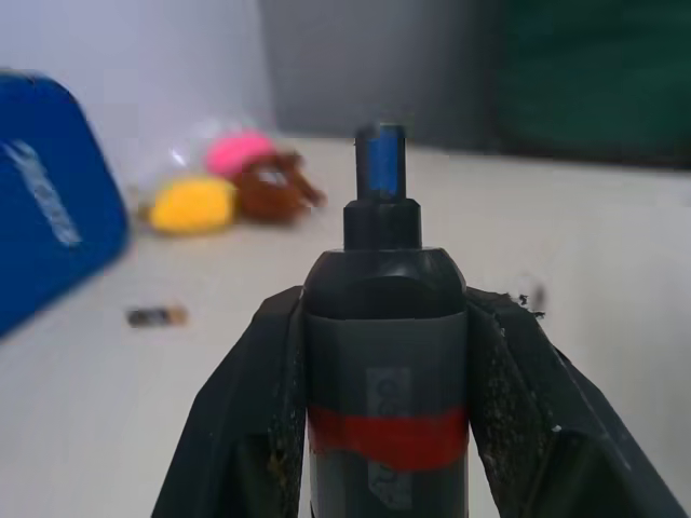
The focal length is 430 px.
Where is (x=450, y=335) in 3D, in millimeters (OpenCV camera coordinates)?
(19, 14, 80)

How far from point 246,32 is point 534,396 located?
0.884 m

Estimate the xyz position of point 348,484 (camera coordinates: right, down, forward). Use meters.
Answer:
(0.000, 0.045, 0.086)

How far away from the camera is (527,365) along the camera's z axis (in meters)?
0.066

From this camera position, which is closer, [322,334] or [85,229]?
[322,334]

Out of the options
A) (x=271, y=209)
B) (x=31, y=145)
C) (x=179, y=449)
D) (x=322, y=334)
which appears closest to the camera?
(x=179, y=449)

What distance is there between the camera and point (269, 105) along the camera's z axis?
2.933 ft

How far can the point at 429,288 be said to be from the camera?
0.079m

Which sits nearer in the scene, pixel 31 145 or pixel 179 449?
pixel 179 449

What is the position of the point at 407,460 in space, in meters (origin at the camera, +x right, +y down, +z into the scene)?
(0.011, 0.038, 0.081)

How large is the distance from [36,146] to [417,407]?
0.428 meters

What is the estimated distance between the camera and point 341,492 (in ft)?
0.285

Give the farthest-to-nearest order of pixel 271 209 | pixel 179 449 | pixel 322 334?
pixel 271 209
pixel 322 334
pixel 179 449

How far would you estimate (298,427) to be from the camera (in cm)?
7.5

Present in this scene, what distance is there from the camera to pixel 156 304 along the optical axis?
0.400 metres

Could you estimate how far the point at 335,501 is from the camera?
0.089m

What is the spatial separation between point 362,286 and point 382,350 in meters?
0.012

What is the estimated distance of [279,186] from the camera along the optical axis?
487 mm

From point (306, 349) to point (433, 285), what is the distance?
0.029 metres

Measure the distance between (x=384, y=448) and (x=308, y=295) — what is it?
3.3 centimetres

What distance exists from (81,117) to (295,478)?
0.446 metres

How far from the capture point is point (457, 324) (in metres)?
0.081

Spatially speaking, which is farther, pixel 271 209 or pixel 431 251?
pixel 271 209
